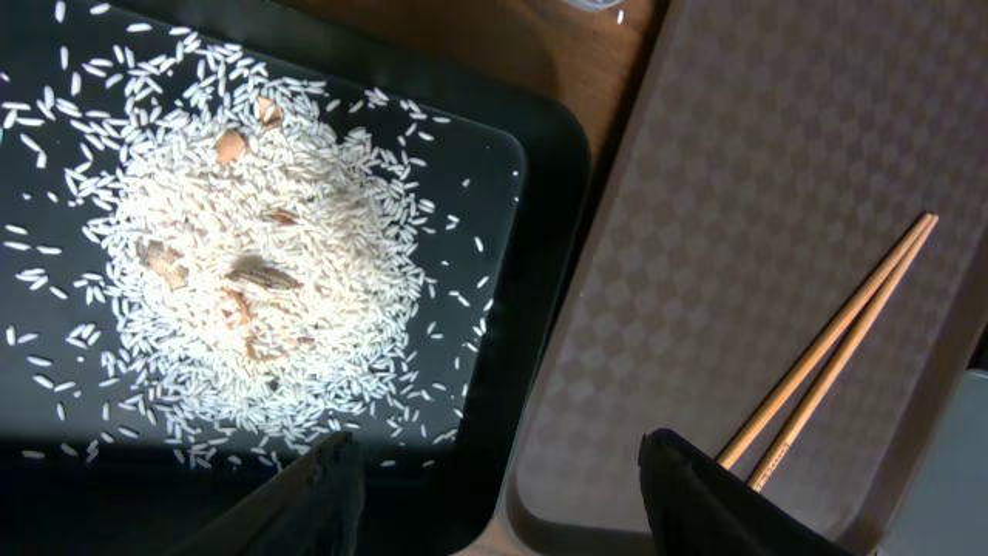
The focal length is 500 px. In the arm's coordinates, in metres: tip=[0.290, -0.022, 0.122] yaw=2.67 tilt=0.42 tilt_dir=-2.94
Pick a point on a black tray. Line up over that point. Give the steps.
Black tray: pixel (429, 508)
Where the gripper would land: (396, 301)
Error right in the picture ≈ 0.011 m
Error up in the picture ≈ -0.094 m
Picture right, in the arm's axes = (cos(yaw), sin(yaw)) = (cos(2.67), sin(2.67)) = (-0.891, 0.454)
Picture up, in the arm's axes = (-sin(yaw), cos(yaw)) = (-0.454, -0.891)
Move = error right × picture right + error up × picture up = 0.011 × (-0.891, 0.454) + (-0.094) × (-0.454, -0.891) = (0.033, 0.089) m
Target = tip + move = (0.290, -0.022) + (0.033, 0.089) = (0.323, 0.067) m
Length of the move = √(0.033² + 0.089²) = 0.095 m
Lined up before the move (within 0.02 m)? 0.095 ≥ 0.02, so no
